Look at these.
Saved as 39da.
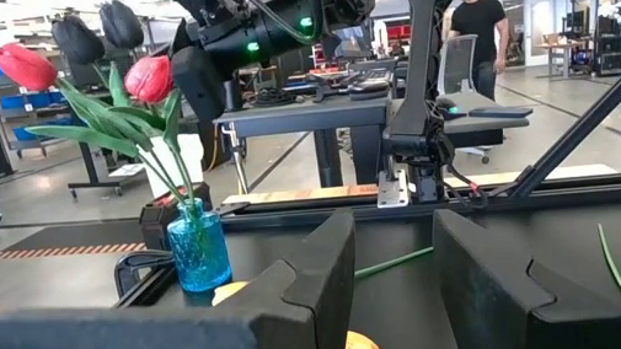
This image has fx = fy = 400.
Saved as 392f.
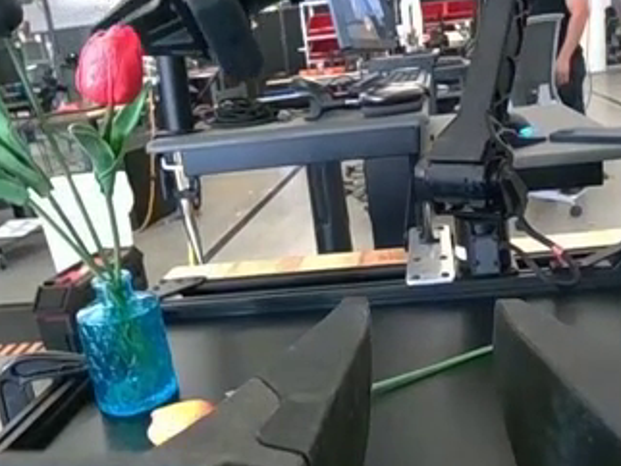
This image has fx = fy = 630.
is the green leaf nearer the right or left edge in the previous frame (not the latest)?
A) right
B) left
B) left
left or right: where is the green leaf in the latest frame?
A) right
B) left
B) left
